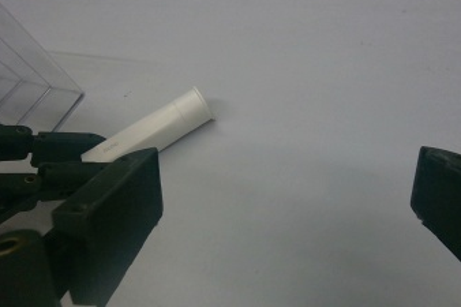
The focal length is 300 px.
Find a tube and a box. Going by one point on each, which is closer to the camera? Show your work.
Tube: pixel (168, 123), depth: about 19.1 cm
Box: pixel (12, 82), depth: about 21.8 cm
Depths: 19.1 < 21.8
Closer: tube
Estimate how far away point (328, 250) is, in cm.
15.1
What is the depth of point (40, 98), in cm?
25.3
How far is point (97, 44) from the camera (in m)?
0.297
